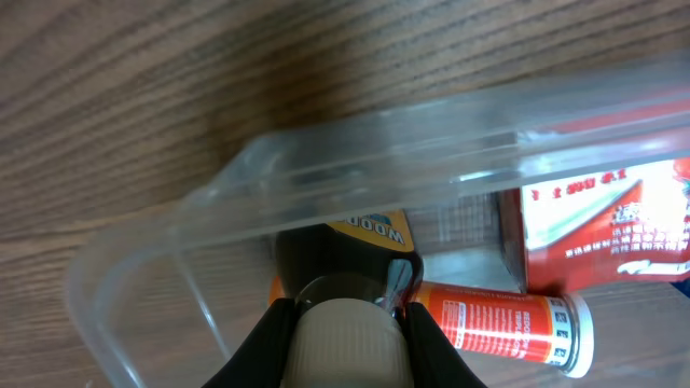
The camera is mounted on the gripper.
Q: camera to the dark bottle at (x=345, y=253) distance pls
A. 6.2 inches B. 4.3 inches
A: B. 4.3 inches
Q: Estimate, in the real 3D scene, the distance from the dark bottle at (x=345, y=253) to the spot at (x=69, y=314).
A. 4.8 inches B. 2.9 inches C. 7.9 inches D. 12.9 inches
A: C. 7.9 inches
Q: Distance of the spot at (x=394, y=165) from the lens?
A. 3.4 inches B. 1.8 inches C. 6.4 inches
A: C. 6.4 inches
